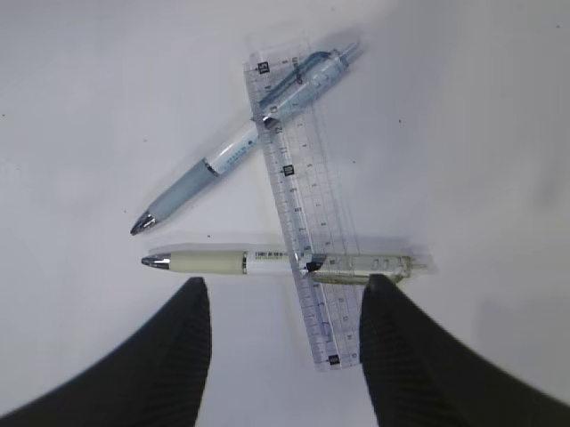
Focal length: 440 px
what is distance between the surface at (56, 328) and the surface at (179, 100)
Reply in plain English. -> roughly 0.146 m
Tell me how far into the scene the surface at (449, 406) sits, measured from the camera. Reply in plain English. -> About 0.063 m from the camera.
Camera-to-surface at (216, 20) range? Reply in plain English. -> About 0.218 m.
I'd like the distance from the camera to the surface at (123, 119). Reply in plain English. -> Its depth is about 0.227 m.
